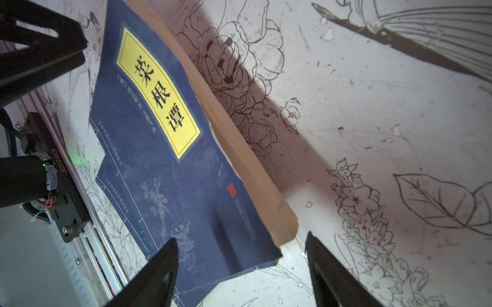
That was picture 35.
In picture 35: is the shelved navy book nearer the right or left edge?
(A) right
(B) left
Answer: B
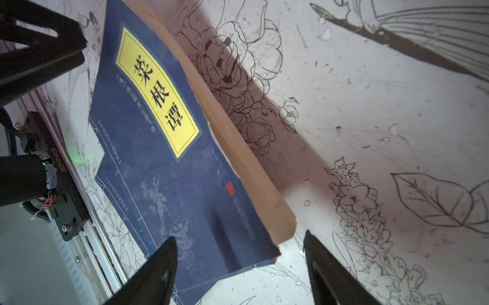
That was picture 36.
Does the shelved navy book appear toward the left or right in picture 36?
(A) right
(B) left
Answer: B
